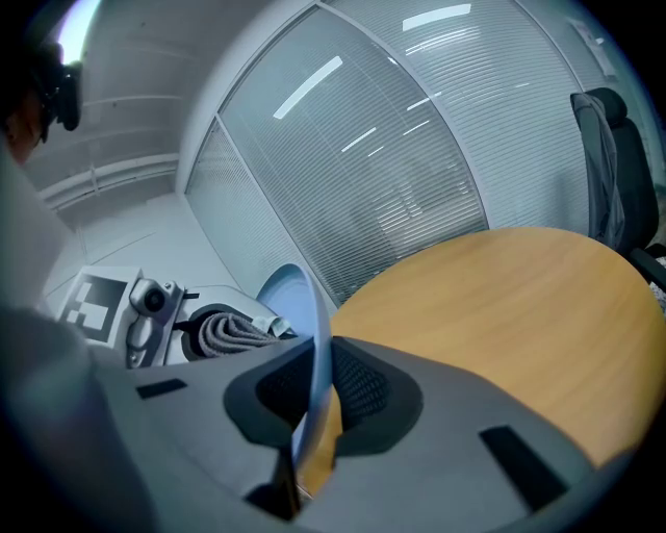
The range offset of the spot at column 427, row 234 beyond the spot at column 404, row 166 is 0.098 metres.
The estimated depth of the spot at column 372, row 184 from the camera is 0.743 metres.
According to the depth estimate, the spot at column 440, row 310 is 0.365 metres from the camera.
